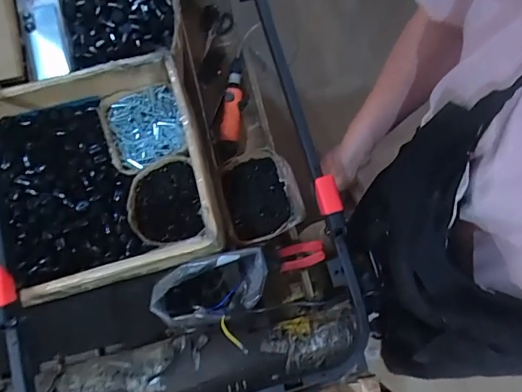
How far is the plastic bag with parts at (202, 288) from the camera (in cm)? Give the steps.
Edges: (149, 306), (268, 273)
Actual size across the line of sight: about 22.1 cm
Apparent size = sqrt((268 - 149)^2 + (306 - 273)^2) = 123 px
Focal length: about 440 px
Distance from the camera = focal length * actual size / apparent size = 440 * 22.1 / 123 = 79.1 cm
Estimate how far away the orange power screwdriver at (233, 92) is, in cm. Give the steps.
Edges: (241, 53), (233, 142)
Actual size across the line of sight: about 18.8 cm
Apparent size = sqrt((241 - 233)^2 + (142 - 53)^2) = 89 px
Distance from the camera = focal length * actual size / apparent size = 440 * 18.8 / 89 = 92.9 cm
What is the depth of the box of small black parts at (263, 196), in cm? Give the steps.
Edges: (251, 150), (273, 237)
Actual size across the line of sight: about 17.1 cm
Apparent size = sqrt((273 - 251)^2 + (237 - 150)^2) = 90 px
Distance from the camera = focal length * actual size / apparent size = 440 * 17.1 / 90 = 83.6 cm
